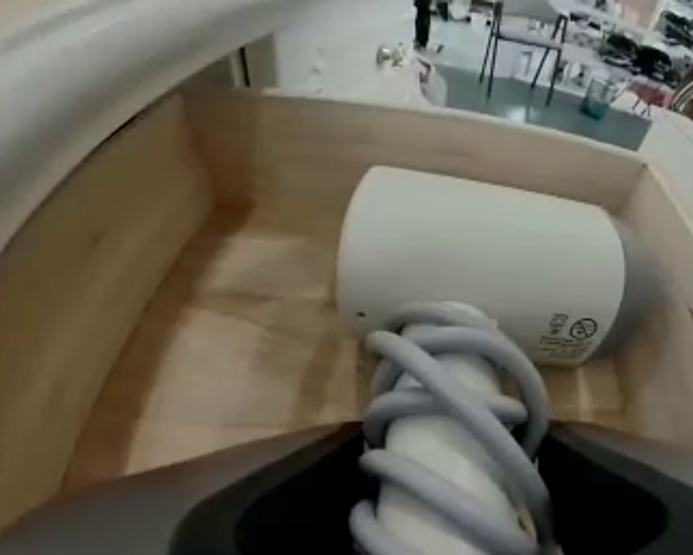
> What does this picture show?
A white hair dryer with a grey cord wrapped around its handle lies in an open wooden drawer, seen from a gripper's camera.
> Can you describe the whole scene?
A gripper reaches into an open, light wooden drawer that holds a white hair dryer with its grey cord coiled around the handle. Beyond the drawer is a bright room with a chair and various blurry items in the background.
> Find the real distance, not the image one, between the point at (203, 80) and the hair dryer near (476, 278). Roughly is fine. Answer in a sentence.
As the crow flies, the point at (203, 80) to the hair dryer near (476, 278) is 18 cm.
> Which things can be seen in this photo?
A hair dryer, its grey cord, a wooden drawer, dark gripper fingers and a chair in the background are in view.
